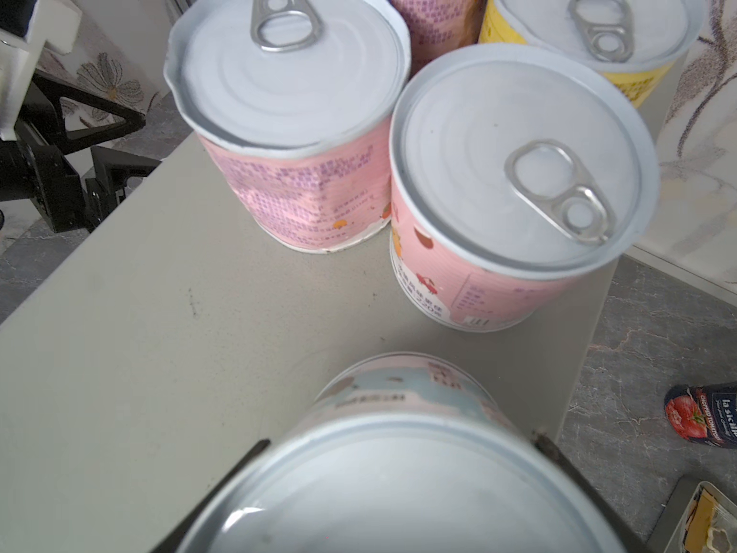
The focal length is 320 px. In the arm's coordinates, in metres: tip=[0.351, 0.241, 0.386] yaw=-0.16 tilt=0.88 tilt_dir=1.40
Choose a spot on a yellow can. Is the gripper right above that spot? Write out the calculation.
Yellow can: at (626, 30)
Where the gripper would land: (398, 452)
Error right in the picture ≈ 0.078 m
Error up in the picture ≈ 0.124 m
Picture right, in the arm's axes = (cos(yaw), sin(yaw)) = (cos(-0.16), sin(-0.16)) = (0.987, -0.159)
Picture up, in the arm's axes = (-sin(yaw), cos(yaw)) = (0.159, 0.987)
Move = error right × picture right + error up × picture up = 0.078 × (0.987, -0.159) + 0.124 × (0.159, 0.987) = (0.097, 0.110) m
New position = tip + move = (0.351, 0.241) + (0.097, 0.110) = (0.448, 0.351) m
Length of the move = √(0.097² + 0.110²) = 0.147 m
Lined up (within 0.02 m)? 0.147 ≥ 0.02, so no
